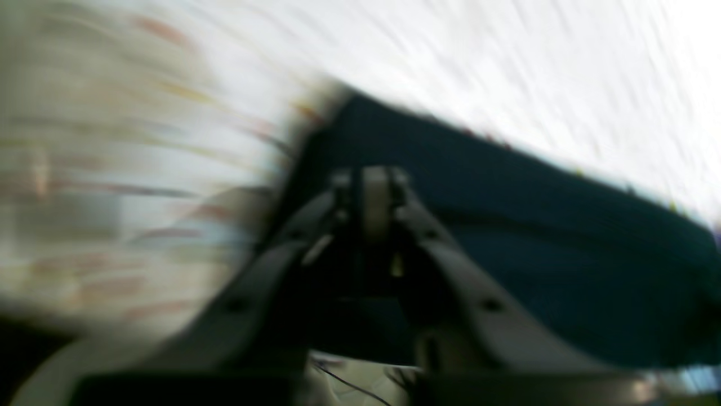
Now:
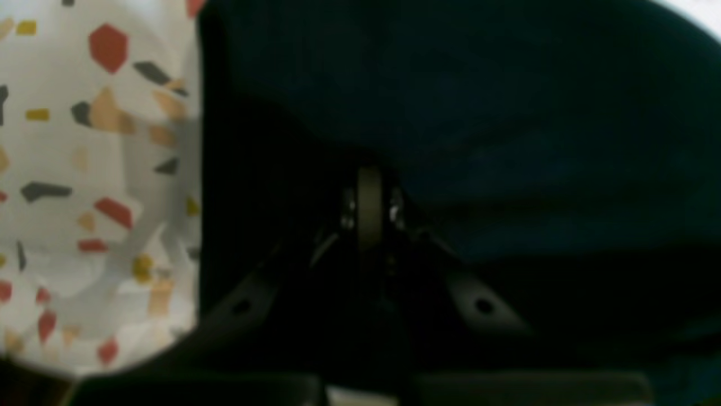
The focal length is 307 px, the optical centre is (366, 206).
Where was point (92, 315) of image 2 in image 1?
[149, 289]
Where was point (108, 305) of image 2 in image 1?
[162, 283]
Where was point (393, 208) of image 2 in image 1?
on the gripper
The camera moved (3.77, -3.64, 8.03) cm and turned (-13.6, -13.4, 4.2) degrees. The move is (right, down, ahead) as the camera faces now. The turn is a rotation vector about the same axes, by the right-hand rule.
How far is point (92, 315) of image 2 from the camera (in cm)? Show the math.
Same point in image 1: (149, 289)
Lens distortion: small
With the camera's turn undone = (149, 289) rotated by (13.6, 13.4, -4.2) degrees = (251, 220)
Shift in x = 251 - 92 = 159 px
Pixels from centre = 251 - 366 = -115 px
Depth = (focal length * move right - pixels from centre * move ahead) / shift = (307 * 3.77 - (-115) * 8.03) / 159 = (1157.39 - (-923.45)) / 159 = 2080.84 / 159 = 13.1 cm
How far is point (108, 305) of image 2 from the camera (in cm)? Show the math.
Same point in image 1: (162, 283)
Lens distortion: small
With the camera's turn undone = (162, 283) rotated by (13.6, 13.4, -4.2) degrees = (260, 214)
Shift in x = 260 - 108 = 152 px
Pixels from centre = 260 - 366 = -106 px
Depth = (focal length * move right - pixels from centre * move ahead) / shift = (307 * 3.77 - (-106) * 8.03) / 152 = (1157.39 - (-851.18)) / 152 = 2008.57 / 152 = 13.2 cm
